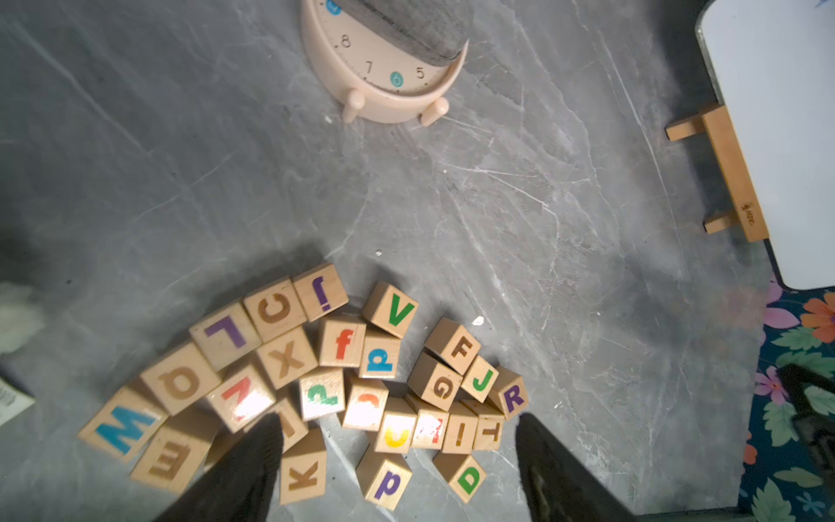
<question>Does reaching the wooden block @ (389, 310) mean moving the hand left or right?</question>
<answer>Left.</answer>
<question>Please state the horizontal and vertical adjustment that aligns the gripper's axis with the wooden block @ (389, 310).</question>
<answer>1.0 cm left; 3.9 cm down.</answer>
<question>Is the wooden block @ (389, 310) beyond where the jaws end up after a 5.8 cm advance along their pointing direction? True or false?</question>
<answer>True.</answer>
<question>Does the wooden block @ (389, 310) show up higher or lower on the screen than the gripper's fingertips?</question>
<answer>Higher.</answer>
